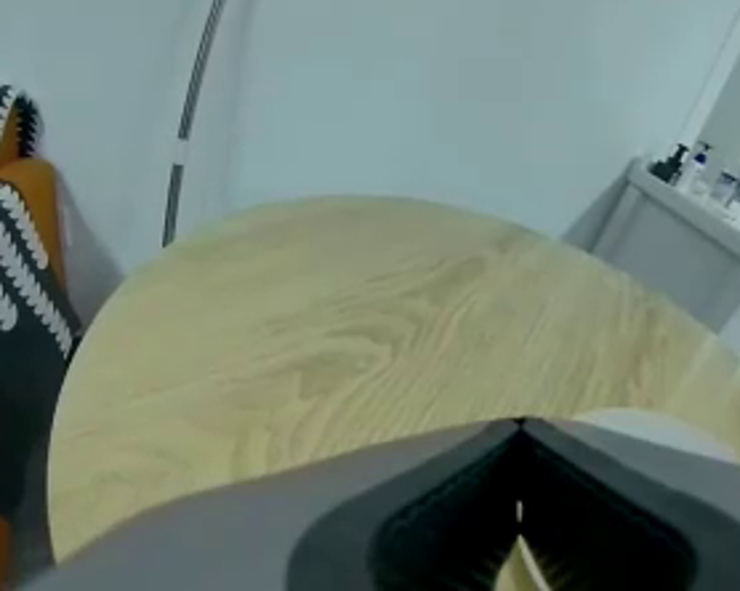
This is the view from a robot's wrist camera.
The 3D distance between the spot at [714, 307] and the table seen at [310, 320] comes to 0.90 m.
The table seen at [310, 320] has a depth from the camera of 0.29 m.
In this image, the depth of the spot at [523, 171] is roughly 0.86 m.
The range from the camera to the spot at [328, 387] is 0.25 m.
The straight-line distance between the spot at [379, 363] and the spot at [738, 177] is 1.39 m.
Looking through the camera, the spot at [491, 185] is about 0.87 m away.
The spot at [379, 363] is at a depth of 0.27 m.
